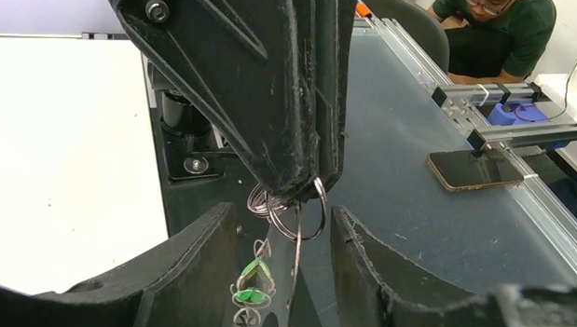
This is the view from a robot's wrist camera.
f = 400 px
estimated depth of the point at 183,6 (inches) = 4.9
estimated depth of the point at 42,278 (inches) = 15.3
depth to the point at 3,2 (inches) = 25.6
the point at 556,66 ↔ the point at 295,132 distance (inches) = 88.5
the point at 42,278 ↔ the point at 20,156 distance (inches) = 6.8
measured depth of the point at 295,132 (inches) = 3.9
